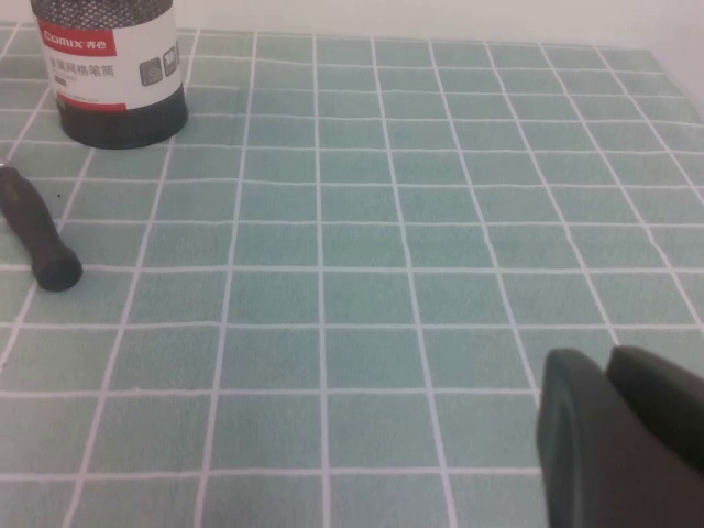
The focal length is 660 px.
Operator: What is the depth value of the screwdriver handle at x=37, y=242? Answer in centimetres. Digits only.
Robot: 34.1
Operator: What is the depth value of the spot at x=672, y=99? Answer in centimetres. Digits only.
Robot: 59.9
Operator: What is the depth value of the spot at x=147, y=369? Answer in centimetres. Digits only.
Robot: 30.9
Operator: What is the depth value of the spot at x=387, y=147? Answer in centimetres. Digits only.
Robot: 48.6
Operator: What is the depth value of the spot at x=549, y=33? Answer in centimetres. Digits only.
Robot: 66.0
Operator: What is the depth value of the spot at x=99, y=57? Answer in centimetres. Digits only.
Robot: 40.5
